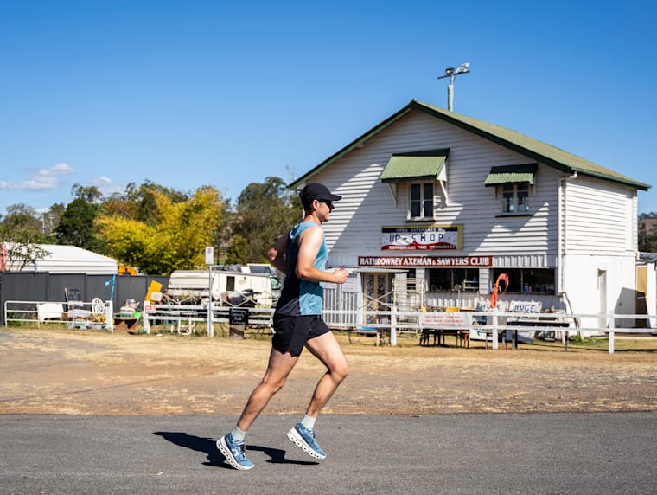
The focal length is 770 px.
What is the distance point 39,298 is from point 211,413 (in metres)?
23.2

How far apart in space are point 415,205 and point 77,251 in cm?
2055

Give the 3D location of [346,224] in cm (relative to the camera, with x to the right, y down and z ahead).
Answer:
(66, -85, 2861)

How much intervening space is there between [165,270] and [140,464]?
36900mm

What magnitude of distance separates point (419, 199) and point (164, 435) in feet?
67.2

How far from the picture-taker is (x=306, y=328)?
6066 millimetres

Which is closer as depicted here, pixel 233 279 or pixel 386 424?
pixel 386 424

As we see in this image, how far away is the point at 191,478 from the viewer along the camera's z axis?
5676mm

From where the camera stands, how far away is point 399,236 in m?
27.3

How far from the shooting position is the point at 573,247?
24.5m

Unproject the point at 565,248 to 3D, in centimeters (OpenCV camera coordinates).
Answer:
(738, 4, 2406)

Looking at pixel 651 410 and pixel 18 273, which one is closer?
pixel 651 410

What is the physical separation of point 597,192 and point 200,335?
547 inches

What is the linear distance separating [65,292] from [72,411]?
22.8 meters

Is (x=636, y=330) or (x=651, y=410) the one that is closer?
(x=651, y=410)

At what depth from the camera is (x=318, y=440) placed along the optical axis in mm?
7281

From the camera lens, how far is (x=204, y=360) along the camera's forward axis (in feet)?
54.7

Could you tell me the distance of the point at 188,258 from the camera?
1681 inches

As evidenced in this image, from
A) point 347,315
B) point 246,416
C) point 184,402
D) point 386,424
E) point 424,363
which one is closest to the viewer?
point 246,416

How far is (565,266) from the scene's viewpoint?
24.0 meters

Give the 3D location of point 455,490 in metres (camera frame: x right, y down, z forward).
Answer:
(0.87, 1.67, 5.34)

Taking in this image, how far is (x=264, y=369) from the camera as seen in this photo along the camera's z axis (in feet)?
49.6

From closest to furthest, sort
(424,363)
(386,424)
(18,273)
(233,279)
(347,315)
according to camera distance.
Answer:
(386,424) < (424,363) < (347,315) < (18,273) < (233,279)
